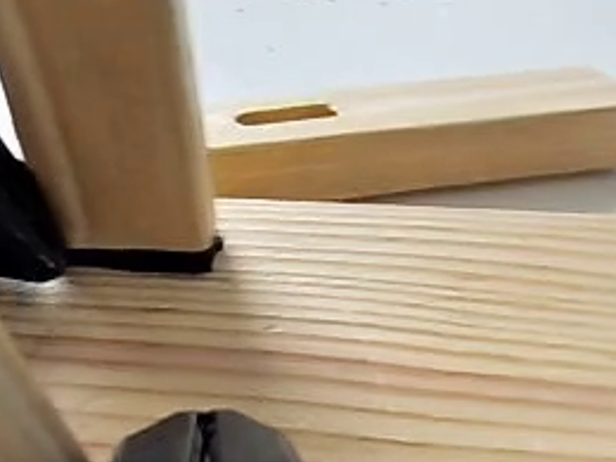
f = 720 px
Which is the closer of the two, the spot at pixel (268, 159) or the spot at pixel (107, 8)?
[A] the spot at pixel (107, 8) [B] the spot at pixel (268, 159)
A
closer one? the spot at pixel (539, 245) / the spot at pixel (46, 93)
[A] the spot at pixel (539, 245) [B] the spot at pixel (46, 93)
B
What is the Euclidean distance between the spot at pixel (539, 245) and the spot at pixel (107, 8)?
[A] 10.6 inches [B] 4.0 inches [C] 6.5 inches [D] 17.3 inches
B
